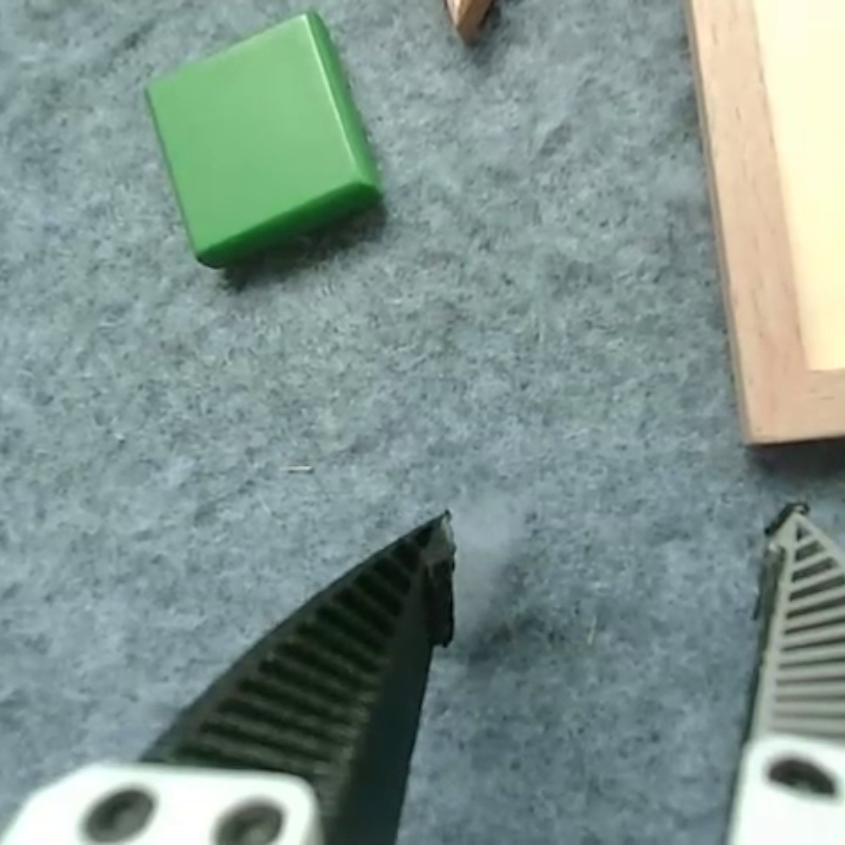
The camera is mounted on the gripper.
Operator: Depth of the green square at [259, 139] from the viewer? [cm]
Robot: ~14.0 centimetres
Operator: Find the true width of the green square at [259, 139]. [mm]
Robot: ~35 millimetres
